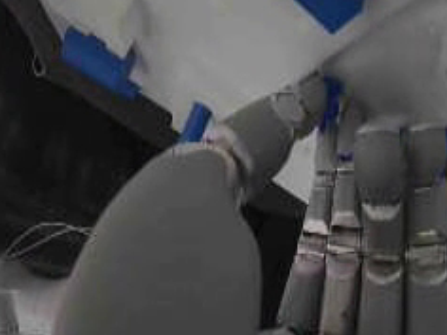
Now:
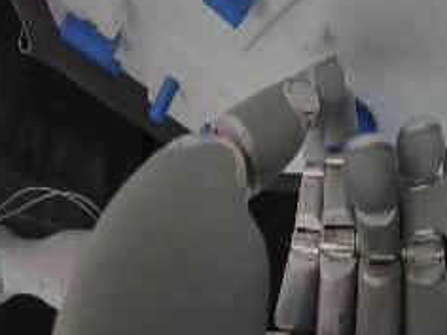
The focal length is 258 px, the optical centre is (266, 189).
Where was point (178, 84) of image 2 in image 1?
[210, 111]
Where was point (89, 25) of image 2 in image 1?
[96, 41]
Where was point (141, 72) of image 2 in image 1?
[163, 96]
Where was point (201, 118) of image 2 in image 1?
hidden
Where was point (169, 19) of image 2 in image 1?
[199, 26]
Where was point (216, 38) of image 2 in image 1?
[271, 50]
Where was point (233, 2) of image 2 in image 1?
out of view
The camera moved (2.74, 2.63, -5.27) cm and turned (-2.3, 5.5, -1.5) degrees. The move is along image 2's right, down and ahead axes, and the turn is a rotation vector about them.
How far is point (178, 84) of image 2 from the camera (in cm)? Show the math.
In image 1: (210, 111)
Lens distortion: too large to triangulate
Depth ≈ 25.0 cm
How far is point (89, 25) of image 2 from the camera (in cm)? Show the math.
In image 1: (96, 41)
Lens distortion: too large to triangulate
Depth ≈ 20.7 cm
